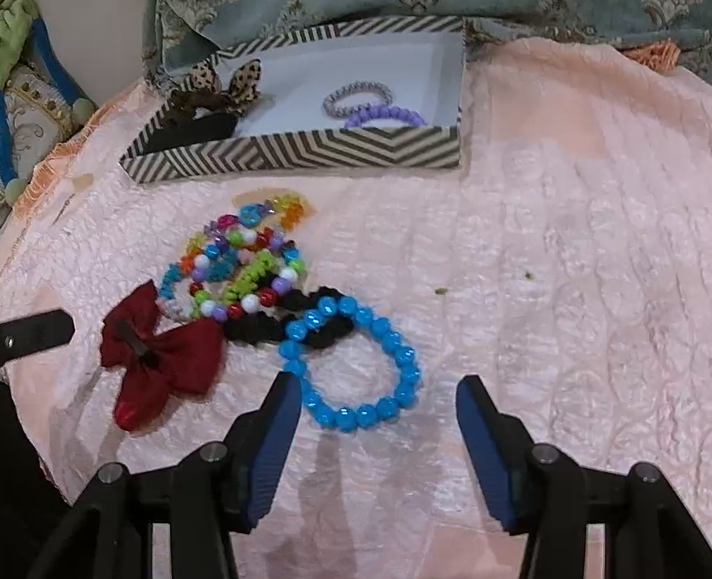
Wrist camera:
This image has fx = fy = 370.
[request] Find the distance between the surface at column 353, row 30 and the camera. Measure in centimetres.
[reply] 34.6
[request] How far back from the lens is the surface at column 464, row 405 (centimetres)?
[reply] 10.7
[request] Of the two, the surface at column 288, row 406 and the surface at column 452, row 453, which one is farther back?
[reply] surface at column 452, row 453
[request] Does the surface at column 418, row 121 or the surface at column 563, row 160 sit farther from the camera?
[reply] surface at column 418, row 121
